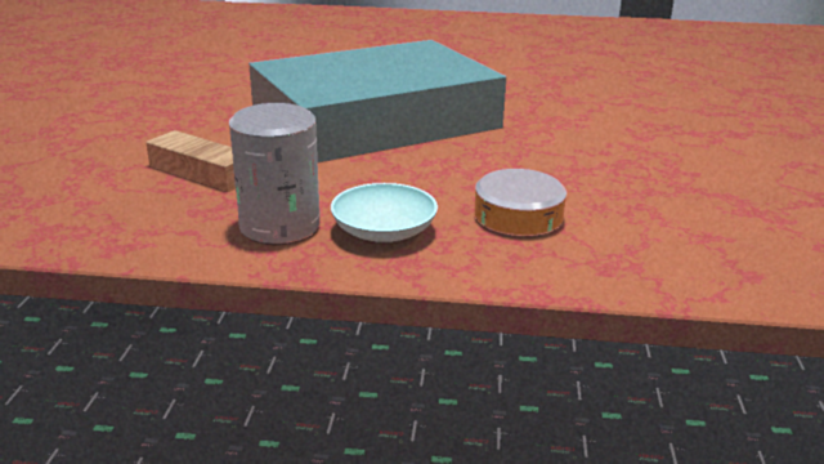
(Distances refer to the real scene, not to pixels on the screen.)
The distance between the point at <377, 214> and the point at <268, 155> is 0.134 metres.
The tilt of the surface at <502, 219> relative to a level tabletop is 90°.
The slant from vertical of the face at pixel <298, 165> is 0°.
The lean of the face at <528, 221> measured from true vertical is 0°.
